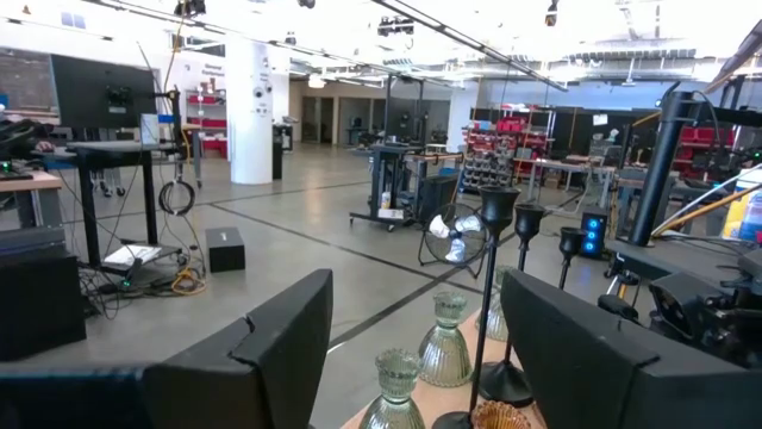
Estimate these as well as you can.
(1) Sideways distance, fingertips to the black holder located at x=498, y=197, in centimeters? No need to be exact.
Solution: Right: 7 cm.
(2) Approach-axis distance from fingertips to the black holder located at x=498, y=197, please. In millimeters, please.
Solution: Roughly 180 mm.
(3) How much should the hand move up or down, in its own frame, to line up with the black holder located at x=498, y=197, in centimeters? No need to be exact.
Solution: Down: 3 cm.
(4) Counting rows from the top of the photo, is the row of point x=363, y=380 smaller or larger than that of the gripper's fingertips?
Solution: Larger.
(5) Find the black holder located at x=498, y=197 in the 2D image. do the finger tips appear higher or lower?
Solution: Lower.
